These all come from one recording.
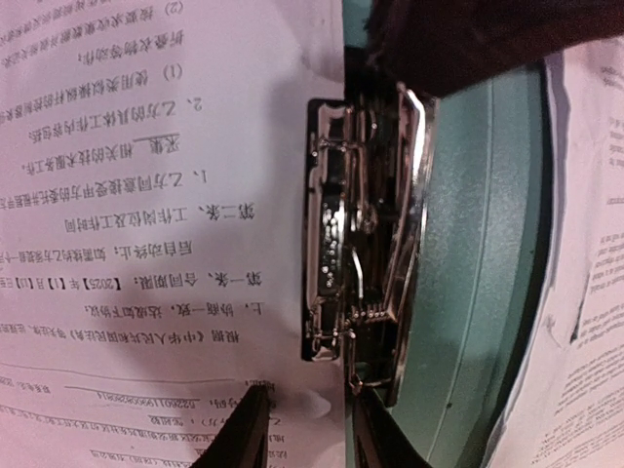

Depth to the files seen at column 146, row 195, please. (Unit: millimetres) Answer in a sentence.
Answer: Looking through the camera, the files seen at column 146, row 195 are about 79 millimetres away.
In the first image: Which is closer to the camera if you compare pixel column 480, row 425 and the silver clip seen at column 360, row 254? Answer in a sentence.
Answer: Of the silver clip seen at column 360, row 254 and pixel column 480, row 425, the one nearer the lens is the silver clip seen at column 360, row 254.
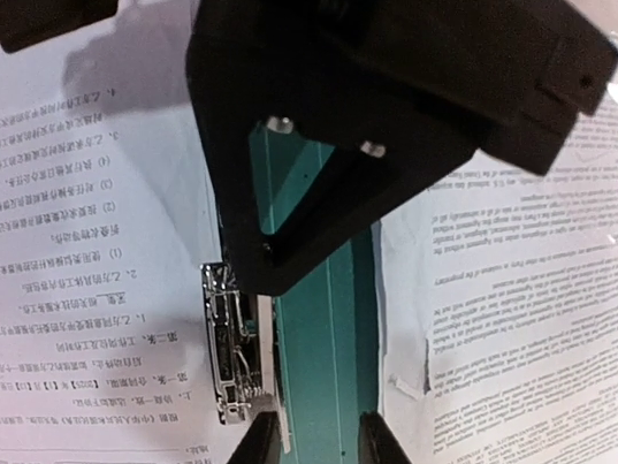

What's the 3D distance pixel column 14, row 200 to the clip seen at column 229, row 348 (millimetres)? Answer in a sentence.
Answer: The real-world distance between pixel column 14, row 200 and the clip seen at column 229, row 348 is approximately 113 millimetres.
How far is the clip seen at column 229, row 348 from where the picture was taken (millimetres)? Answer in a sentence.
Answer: From the viewpoint of this photo, the clip seen at column 229, row 348 is 150 millimetres away.
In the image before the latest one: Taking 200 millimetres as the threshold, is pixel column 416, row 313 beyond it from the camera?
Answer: No.
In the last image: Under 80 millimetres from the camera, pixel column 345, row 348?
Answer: No.
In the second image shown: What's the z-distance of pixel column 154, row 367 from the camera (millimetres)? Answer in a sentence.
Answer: From where the picture was taken, pixel column 154, row 367 is about 147 millimetres away.
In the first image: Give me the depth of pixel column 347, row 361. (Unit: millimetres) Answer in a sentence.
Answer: Judging by eye, pixel column 347, row 361 is 92 millimetres from the camera.
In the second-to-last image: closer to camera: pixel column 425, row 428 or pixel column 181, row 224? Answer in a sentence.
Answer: Of pixel column 425, row 428 and pixel column 181, row 224, the shallower in depth is pixel column 181, row 224.
